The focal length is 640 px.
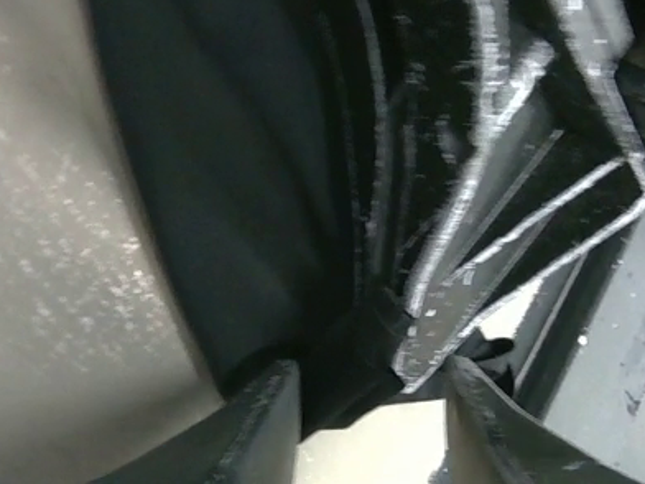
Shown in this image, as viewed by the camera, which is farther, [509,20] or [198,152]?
[198,152]

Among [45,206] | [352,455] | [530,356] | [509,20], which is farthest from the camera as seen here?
[530,356]

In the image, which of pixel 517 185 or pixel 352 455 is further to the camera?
pixel 352 455

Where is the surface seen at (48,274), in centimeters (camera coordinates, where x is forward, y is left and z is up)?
(12.3, 5.1, -0.6)

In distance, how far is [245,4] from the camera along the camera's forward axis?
0.150 metres

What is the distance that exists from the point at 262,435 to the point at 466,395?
38 mm

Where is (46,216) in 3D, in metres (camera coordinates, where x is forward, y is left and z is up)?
(0.124, 0.051, 0.005)

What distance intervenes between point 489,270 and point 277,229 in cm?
5.2

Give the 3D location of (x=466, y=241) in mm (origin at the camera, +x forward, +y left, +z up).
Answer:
(140, -32, 0)

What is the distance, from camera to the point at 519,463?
0.268 ft

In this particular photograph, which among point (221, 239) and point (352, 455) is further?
point (352, 455)

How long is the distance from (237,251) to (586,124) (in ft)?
0.259

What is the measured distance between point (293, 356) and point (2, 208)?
7.0cm

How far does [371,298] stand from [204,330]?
0.123 feet

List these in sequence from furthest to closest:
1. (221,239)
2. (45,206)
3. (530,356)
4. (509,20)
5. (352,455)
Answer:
(530,356)
(352,455)
(221,239)
(45,206)
(509,20)

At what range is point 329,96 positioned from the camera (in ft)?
0.542

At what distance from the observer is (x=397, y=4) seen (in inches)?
4.08

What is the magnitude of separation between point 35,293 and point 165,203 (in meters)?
0.031

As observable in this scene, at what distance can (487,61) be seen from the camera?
0.096 m

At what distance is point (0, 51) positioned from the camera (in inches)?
4.73

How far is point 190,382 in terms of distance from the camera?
142 millimetres

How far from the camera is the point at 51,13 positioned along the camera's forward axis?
126mm

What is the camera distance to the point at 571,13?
96 millimetres
